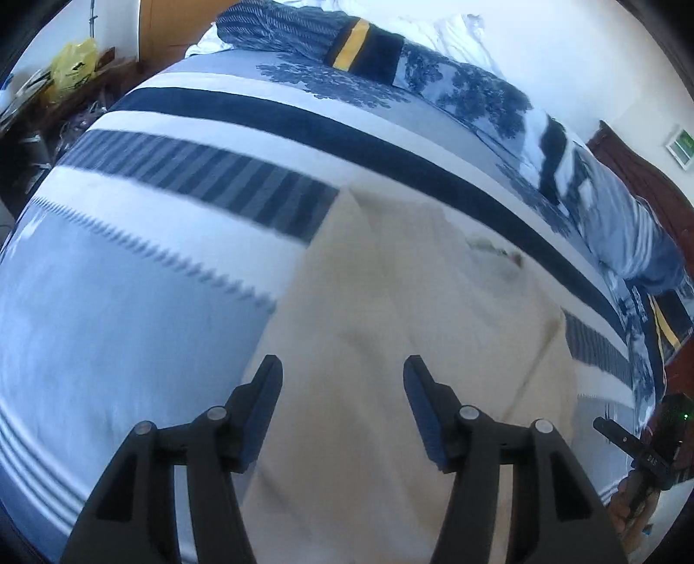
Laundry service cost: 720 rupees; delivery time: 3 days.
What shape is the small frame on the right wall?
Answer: rectangular
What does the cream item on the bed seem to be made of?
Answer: fabric
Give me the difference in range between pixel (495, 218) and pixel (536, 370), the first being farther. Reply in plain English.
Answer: 128 mm.
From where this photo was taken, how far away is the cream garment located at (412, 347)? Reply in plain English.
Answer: I'd say 228 mm.
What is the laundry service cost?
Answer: 720 rupees
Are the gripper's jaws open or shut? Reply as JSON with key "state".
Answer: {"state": "open"}
